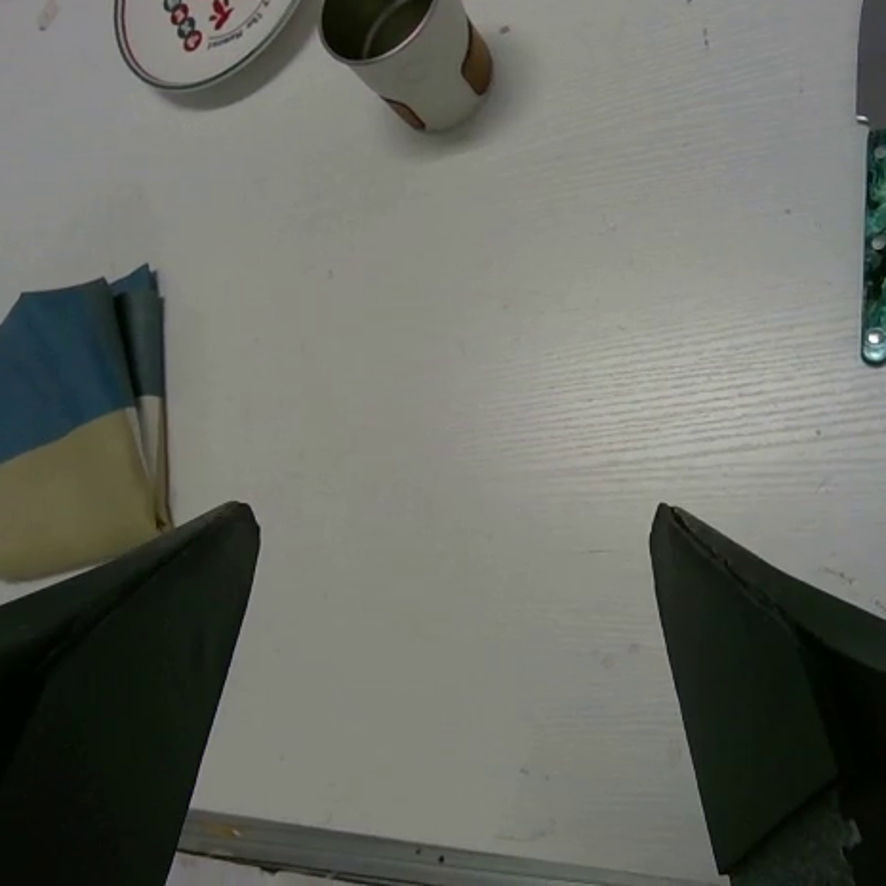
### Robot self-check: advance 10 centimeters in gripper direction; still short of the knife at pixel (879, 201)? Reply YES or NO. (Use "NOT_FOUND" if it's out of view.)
YES

